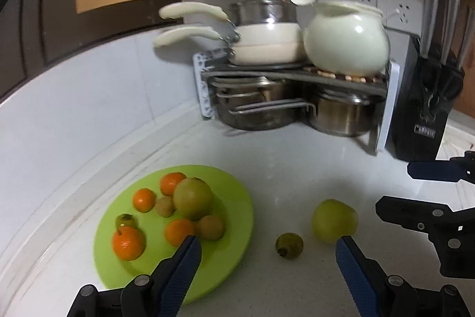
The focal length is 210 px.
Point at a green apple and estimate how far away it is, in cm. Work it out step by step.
Position in the image: (334, 221)
Opposite edges: (327, 243), (341, 201)
Span in pixels = sqrt((341 - 327)^2 + (243 - 201)^2) = 44 px
Physical span: about 4.5 cm
Distance = focal length * physical span / span in pixels = 210 * 4.5 / 44 = 21.5 cm
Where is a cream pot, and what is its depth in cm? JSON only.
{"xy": [347, 39], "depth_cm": 24.7}
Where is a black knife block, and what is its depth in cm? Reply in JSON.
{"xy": [423, 113], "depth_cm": 27.4}
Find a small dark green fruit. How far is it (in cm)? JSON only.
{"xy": [289, 245], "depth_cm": 20.0}
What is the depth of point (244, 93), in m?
0.37
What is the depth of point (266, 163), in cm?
34.3
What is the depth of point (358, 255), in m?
0.09
